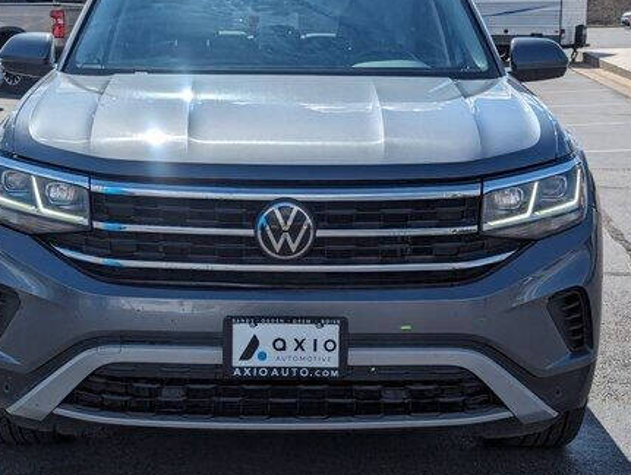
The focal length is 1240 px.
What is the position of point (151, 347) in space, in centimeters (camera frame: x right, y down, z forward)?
(-45, 30, 341)

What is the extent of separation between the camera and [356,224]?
3502mm

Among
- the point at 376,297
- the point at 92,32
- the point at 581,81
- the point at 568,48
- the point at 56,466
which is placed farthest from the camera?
the point at 568,48

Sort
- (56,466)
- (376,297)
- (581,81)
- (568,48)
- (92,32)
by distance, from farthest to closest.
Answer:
(568,48), (581,81), (92,32), (56,466), (376,297)

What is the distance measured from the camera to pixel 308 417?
3.53 m

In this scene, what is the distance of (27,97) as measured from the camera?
4.29 metres

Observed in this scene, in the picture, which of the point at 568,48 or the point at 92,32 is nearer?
the point at 92,32

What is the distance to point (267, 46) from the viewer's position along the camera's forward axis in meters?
4.94

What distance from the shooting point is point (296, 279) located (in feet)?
11.5

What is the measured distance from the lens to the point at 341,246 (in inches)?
138

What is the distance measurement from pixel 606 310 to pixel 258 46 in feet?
8.42

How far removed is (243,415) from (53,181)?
0.87 m

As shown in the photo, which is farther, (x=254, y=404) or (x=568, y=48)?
(x=568, y=48)

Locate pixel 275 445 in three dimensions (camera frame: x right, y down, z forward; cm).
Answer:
(-14, 73, 439)

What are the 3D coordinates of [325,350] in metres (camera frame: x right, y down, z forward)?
(0.03, 0.31, 3.43)

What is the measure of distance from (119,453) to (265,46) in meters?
1.72

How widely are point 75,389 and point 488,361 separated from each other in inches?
46.0

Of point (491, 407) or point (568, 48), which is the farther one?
point (568, 48)

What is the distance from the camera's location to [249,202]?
3463 millimetres

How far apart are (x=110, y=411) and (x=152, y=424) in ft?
0.43

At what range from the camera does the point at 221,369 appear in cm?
343

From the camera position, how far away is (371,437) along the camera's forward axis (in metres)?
4.51

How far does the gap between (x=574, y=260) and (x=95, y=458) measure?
177 centimetres
